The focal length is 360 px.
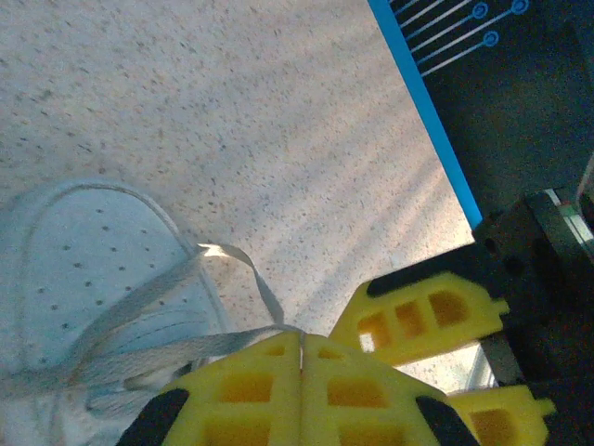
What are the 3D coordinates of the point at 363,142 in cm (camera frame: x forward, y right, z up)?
(36.9, 6.8, 8.1)

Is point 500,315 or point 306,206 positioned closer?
point 500,315

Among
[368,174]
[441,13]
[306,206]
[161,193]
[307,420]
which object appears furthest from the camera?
[441,13]

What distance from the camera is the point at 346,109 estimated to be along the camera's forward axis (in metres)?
0.36

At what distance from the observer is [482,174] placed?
1.777 ft

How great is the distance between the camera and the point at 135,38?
0.722 feet

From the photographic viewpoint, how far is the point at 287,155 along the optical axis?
0.29 metres

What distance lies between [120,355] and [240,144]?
0.17 metres

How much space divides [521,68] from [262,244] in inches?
16.64

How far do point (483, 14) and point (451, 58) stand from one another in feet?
0.20

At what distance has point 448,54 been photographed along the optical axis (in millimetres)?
491

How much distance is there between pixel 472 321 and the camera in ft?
0.35

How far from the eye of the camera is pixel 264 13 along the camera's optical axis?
30.6cm

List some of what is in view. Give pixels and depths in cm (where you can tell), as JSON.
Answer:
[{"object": "lace strand", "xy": [213, 342]}, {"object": "perforated toe cap", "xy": [83, 252], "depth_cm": 12.7}]

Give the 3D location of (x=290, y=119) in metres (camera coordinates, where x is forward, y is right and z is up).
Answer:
(0.302, -0.005, 0.086)

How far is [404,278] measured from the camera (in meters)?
0.12

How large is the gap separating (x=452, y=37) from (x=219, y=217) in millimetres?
431

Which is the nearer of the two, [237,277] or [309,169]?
[237,277]
